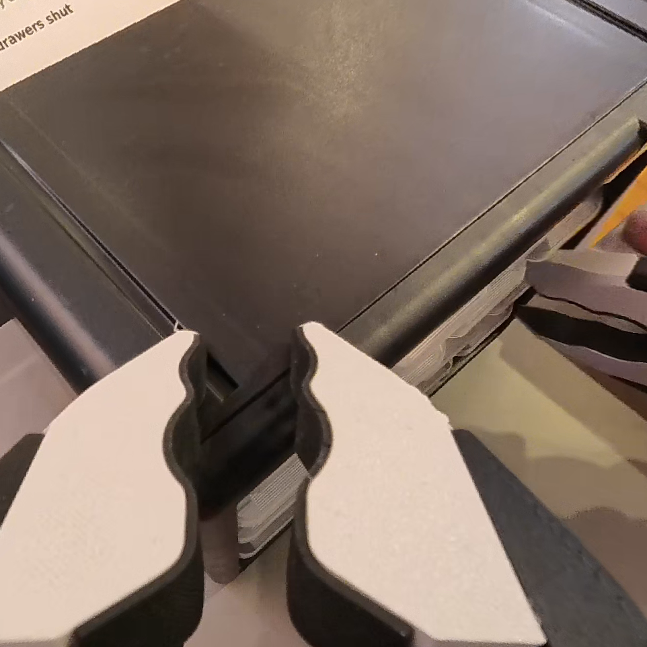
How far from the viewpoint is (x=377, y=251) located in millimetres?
165

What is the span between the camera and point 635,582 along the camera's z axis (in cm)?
33.9

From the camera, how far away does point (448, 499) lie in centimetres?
8.1

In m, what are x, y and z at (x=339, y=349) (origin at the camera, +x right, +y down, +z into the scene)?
(0.003, 0.006, 0.117)

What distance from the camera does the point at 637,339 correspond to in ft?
0.950

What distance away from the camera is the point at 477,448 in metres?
0.092

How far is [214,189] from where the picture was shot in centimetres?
16.9

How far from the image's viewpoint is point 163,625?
0.064 metres

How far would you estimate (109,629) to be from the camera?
2.28 inches

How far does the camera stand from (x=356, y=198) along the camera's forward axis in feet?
0.572
